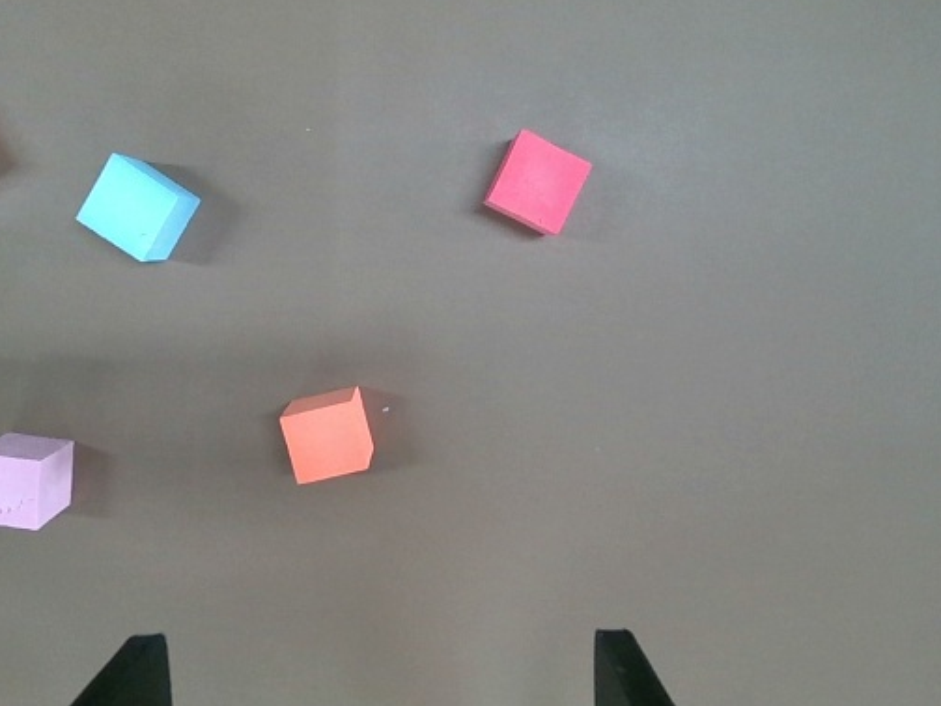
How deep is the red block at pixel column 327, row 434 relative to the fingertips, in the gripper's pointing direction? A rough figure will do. 0.43 meters
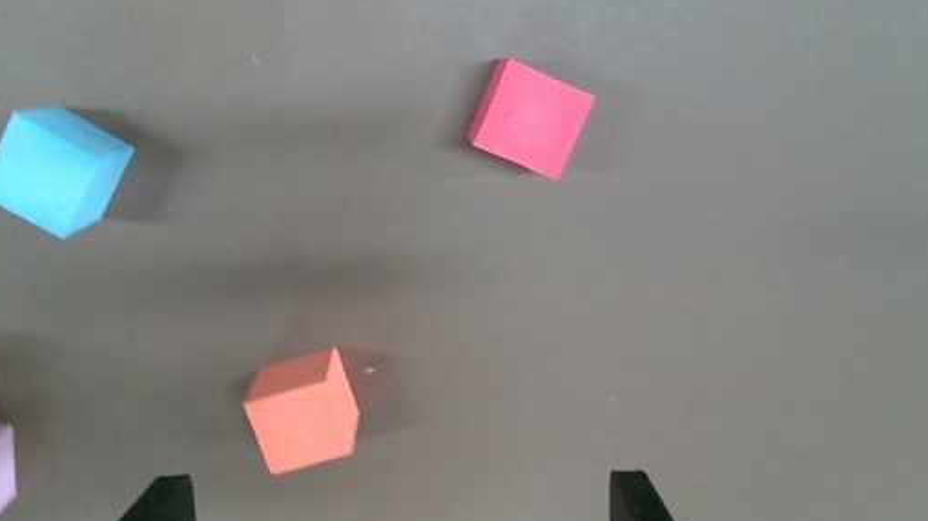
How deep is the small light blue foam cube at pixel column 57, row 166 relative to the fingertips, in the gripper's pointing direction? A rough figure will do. 0.30 meters
